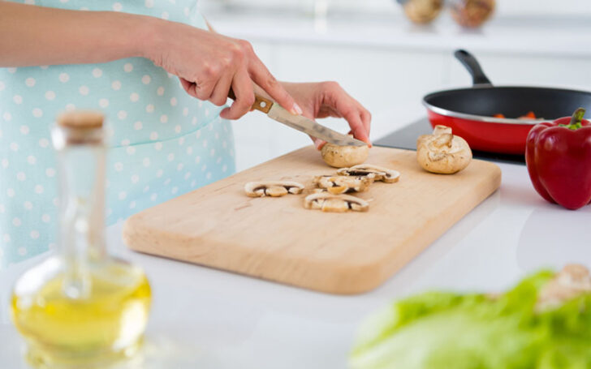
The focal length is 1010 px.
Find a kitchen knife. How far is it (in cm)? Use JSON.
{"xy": [301, 122], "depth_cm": 102.0}
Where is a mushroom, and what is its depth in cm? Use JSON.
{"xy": [335, 203], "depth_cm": 86.1}
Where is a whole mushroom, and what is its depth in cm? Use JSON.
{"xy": [442, 152], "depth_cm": 97.4}
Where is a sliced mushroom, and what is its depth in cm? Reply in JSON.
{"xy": [371, 173], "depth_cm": 95.6}
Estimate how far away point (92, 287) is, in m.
0.616
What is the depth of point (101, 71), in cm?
101.6
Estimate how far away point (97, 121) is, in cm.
59.3
